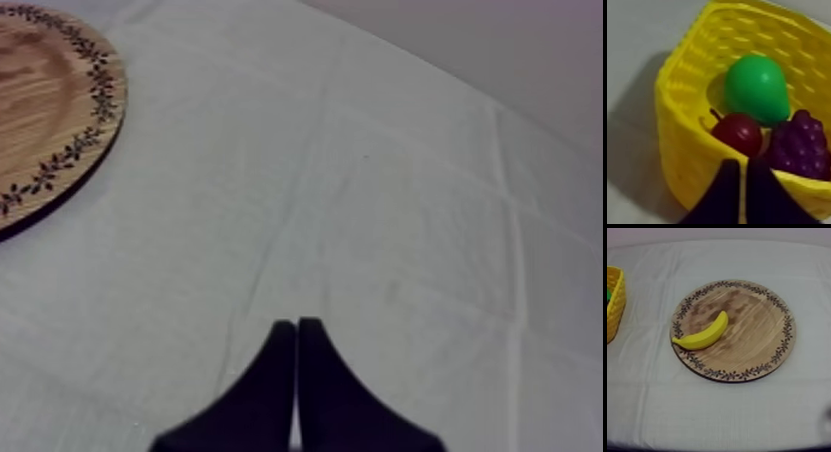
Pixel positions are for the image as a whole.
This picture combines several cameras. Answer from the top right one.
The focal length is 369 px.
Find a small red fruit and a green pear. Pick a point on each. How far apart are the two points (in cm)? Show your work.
Small red fruit: pixel (740, 133), depth ≈ 32.4 cm
Green pear: pixel (757, 87), depth ≈ 37.3 cm
Difference in the image plane ≈ 4.3 cm
Depth difference = 37.3 - 32.4 = 4.9 cm
Straight-line distance = sqrt(difference in the image plane^2 + depth difference^2) = sqrt(4.3^2 + 4.9^2) = 6.5 cm
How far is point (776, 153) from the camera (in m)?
0.31
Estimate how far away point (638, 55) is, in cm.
45.0
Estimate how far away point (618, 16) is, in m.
0.51
